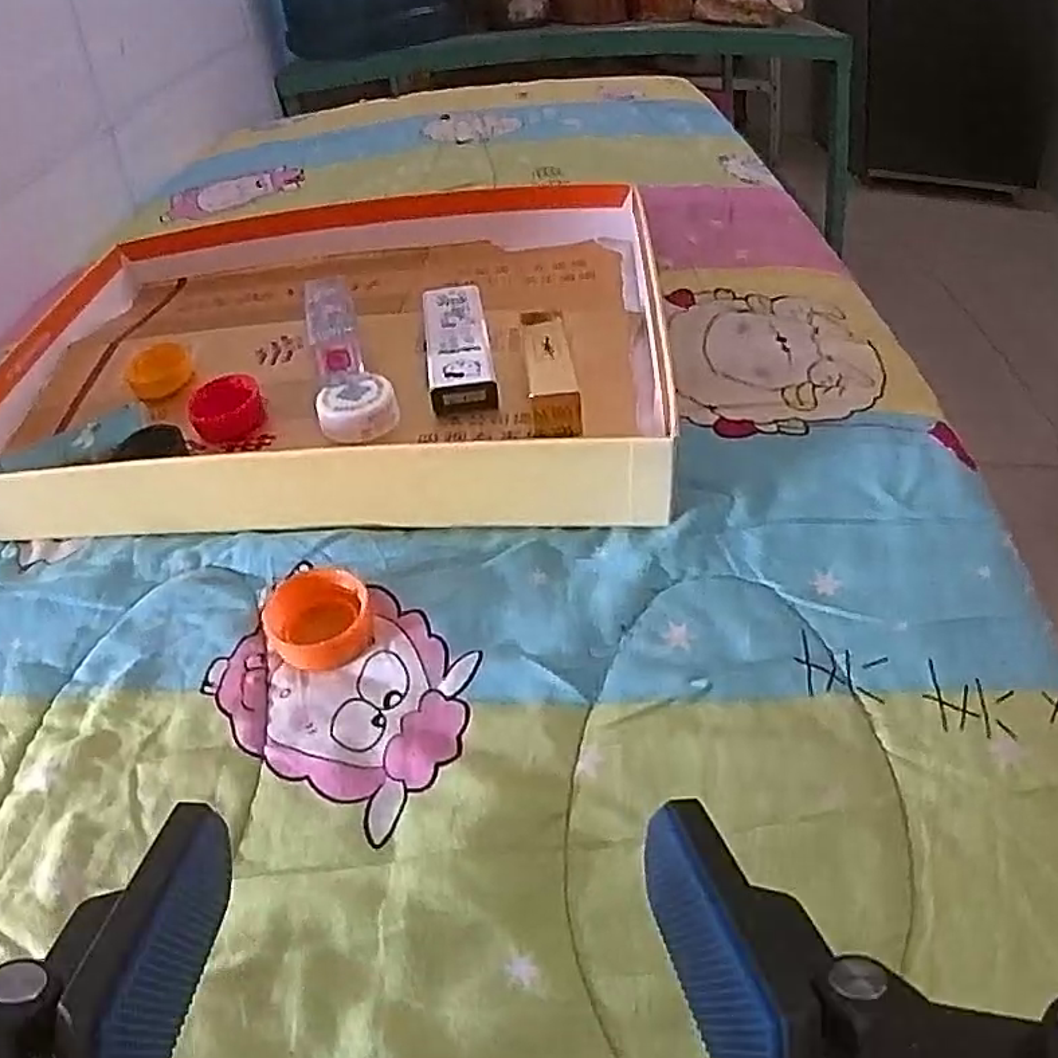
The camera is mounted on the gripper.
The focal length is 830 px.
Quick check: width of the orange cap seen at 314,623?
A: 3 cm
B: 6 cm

A: 3 cm

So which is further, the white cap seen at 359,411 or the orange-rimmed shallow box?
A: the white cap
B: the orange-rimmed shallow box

B: the orange-rimmed shallow box

